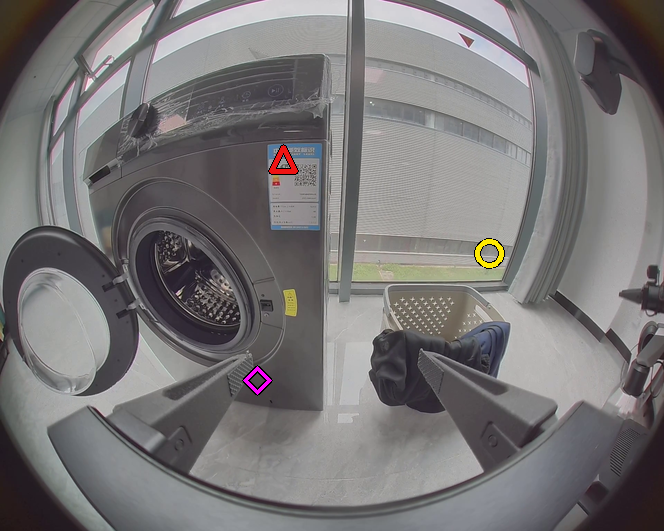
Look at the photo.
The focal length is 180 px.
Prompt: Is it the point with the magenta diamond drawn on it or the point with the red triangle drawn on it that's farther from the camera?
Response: The point with the magenta diamond drawn on it

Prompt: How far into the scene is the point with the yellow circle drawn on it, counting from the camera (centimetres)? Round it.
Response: 114cm

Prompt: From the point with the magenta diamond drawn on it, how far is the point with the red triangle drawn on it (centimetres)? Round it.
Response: 50cm

